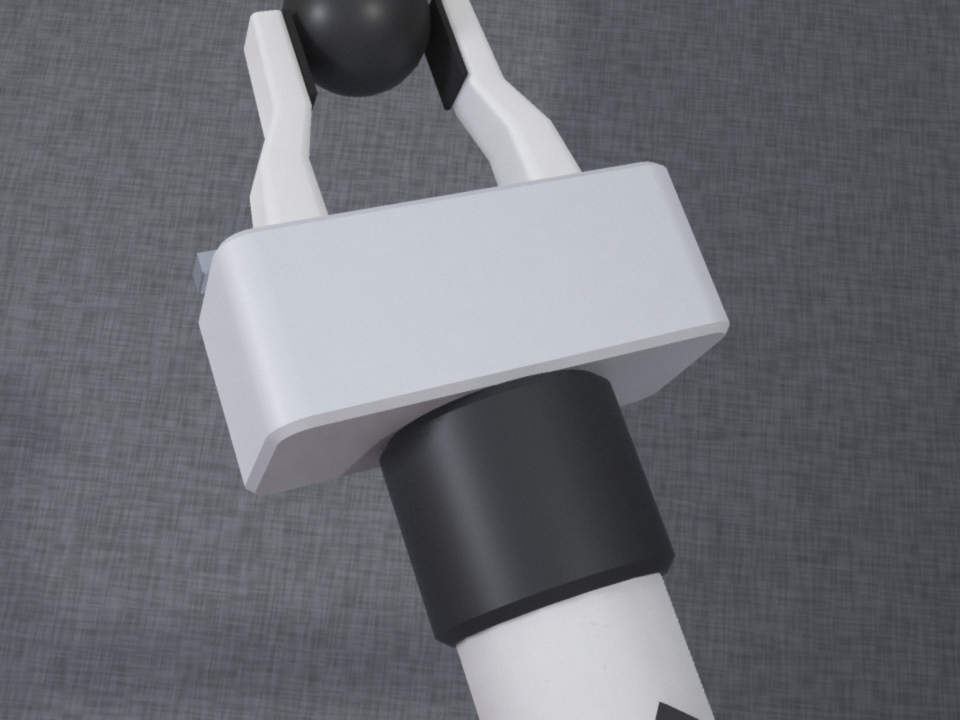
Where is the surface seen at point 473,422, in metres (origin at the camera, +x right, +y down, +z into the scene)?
(-0.001, 0.014, 0.283)

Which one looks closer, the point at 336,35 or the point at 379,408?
the point at 379,408

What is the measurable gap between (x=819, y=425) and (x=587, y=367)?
100.4 cm

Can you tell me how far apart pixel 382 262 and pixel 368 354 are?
0.02m

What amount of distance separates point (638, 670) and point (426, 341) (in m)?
0.09

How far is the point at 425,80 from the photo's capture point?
138.4 cm

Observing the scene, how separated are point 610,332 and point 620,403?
0.06 metres

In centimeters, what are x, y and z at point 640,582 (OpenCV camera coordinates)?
(3.7, 5.1, 28.4)

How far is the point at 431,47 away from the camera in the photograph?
0.35m

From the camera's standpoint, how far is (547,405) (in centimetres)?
28.5

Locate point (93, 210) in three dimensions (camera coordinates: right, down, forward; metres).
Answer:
(-0.412, -0.159, 1.326)

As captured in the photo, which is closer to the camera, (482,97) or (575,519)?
(575,519)

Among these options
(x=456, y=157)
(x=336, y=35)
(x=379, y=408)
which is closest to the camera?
(x=379, y=408)

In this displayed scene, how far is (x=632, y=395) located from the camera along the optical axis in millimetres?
348

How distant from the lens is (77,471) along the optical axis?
1.23 metres

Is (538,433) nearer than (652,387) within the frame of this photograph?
Yes

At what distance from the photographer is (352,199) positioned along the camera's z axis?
1333 mm

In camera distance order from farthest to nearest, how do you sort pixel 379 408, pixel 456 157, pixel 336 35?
1. pixel 456 157
2. pixel 336 35
3. pixel 379 408

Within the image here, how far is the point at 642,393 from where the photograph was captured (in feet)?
1.15

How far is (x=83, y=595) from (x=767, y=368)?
71.1 centimetres

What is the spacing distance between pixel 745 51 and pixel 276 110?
1172mm

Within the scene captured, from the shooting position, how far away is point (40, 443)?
1.24 metres

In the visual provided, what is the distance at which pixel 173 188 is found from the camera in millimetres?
1336
